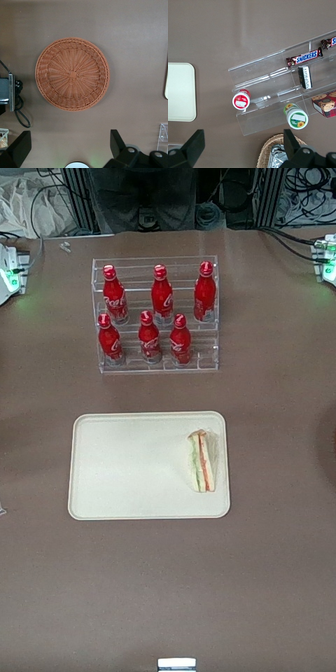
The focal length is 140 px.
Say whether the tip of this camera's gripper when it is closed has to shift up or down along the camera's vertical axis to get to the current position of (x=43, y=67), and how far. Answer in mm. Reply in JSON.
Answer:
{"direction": "up", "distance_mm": 121}

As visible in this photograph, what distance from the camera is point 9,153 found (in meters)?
0.11

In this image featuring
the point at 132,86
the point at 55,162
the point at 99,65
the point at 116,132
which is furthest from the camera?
the point at 55,162

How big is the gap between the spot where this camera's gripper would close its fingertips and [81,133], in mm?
527

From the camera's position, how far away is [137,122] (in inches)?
24.74

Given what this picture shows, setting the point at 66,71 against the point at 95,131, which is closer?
the point at 66,71

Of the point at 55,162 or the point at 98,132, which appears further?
the point at 55,162

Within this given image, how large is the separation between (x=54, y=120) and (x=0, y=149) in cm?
55.7

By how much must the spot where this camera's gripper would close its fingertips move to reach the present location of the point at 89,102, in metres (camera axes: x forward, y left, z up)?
(0.406, -0.027, -0.023)

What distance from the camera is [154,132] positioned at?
636 millimetres

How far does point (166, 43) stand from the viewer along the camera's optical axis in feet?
1.77

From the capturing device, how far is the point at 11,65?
1.944 feet

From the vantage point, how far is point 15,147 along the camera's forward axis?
0.11 metres

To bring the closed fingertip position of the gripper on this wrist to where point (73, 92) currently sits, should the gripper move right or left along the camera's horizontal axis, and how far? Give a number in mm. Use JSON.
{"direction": "left", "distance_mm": 40}

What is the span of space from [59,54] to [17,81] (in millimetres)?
213

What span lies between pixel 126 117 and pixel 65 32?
1.512 ft

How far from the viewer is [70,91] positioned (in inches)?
23.36

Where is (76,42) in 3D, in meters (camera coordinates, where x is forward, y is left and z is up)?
(0.511, 0.026, 0.154)

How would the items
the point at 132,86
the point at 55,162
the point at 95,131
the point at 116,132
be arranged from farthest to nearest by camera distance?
the point at 55,162 > the point at 95,131 > the point at 132,86 > the point at 116,132

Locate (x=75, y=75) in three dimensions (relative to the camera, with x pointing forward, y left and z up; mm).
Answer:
(574, 34, 36)

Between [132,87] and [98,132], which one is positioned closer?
[132,87]

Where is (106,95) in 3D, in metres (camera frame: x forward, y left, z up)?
(0.604, -0.100, -0.053)

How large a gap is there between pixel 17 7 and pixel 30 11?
53 mm

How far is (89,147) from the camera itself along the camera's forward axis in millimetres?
672

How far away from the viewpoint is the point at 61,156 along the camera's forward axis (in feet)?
2.27

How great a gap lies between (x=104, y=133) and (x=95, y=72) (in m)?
0.30

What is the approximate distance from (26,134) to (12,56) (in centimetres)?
53.6
